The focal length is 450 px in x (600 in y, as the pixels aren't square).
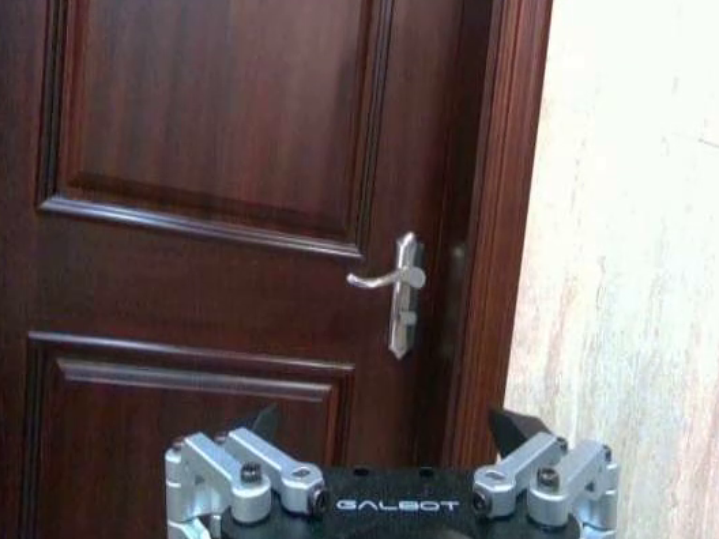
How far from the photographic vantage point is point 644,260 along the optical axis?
26.01 inches

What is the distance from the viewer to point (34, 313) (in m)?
0.573

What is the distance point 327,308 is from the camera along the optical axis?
2.146ft

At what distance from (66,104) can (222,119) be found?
19.1 cm

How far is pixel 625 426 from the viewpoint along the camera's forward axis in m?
0.672

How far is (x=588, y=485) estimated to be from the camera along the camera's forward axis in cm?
14.7

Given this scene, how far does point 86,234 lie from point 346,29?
0.408 m

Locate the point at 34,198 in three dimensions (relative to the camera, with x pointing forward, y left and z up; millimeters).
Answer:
(564, 412, 68)

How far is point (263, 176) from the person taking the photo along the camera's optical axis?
624 mm

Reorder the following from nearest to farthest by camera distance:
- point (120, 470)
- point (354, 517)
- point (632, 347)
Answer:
point (354, 517) < point (120, 470) < point (632, 347)

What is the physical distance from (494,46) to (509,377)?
33.8cm

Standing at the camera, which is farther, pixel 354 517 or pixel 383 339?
pixel 383 339

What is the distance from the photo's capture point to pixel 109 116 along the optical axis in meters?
0.578

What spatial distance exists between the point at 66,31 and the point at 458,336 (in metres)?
0.584

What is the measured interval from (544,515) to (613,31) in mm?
659

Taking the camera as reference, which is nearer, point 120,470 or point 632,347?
point 120,470

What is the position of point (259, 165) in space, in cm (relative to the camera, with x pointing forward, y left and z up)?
(62.2, 14.0, 10.9)

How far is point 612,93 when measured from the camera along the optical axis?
63.0cm

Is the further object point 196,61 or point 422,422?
point 422,422

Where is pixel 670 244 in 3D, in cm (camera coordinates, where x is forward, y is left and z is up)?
(66.9, -47.0, 2.8)

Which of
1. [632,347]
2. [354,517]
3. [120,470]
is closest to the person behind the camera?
[354,517]

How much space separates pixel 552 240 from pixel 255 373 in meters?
0.444

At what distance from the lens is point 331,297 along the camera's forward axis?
0.654 m
